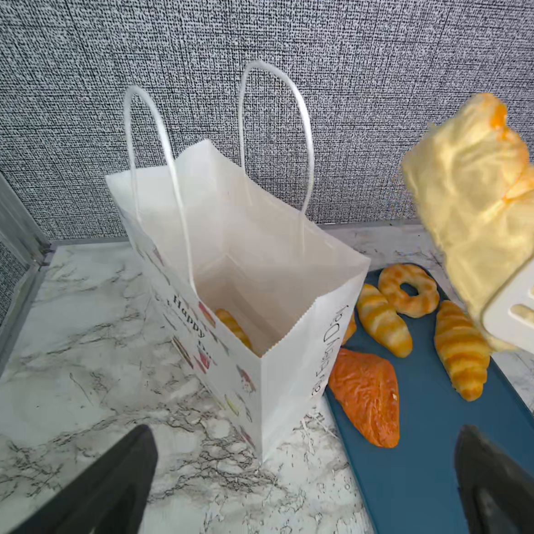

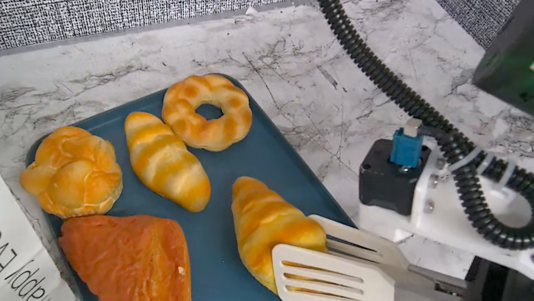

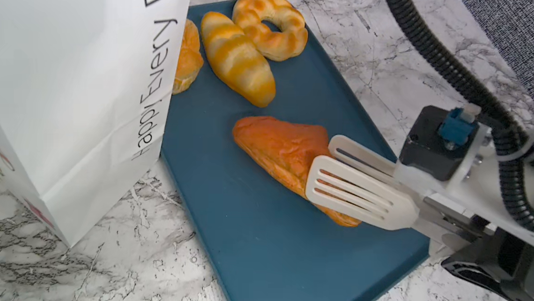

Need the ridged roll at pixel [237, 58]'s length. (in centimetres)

12.4 cm

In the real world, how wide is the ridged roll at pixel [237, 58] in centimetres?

5.3 cm

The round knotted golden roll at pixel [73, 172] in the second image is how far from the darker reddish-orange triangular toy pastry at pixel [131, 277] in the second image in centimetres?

10.8 cm

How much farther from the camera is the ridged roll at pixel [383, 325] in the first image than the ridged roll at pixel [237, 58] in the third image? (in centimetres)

11.7 cm

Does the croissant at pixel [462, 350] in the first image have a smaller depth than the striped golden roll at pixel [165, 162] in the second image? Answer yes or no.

no

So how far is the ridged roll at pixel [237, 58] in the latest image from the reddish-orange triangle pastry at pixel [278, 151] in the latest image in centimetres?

11.3 cm

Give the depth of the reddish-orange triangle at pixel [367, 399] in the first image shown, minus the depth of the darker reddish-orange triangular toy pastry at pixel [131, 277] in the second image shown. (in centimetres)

9.1 cm

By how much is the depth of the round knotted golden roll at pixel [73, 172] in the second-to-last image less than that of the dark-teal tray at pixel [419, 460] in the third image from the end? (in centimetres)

5.6 cm

